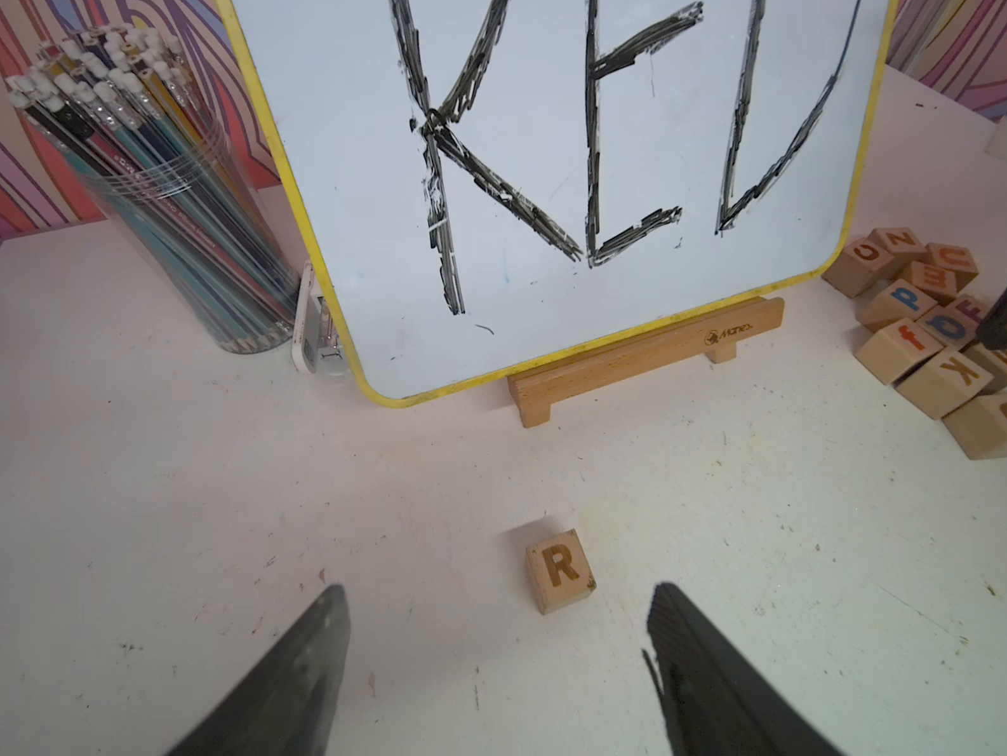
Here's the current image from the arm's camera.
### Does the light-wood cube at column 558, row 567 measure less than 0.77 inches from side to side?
No.

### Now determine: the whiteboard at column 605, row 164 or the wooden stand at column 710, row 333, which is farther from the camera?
wooden stand

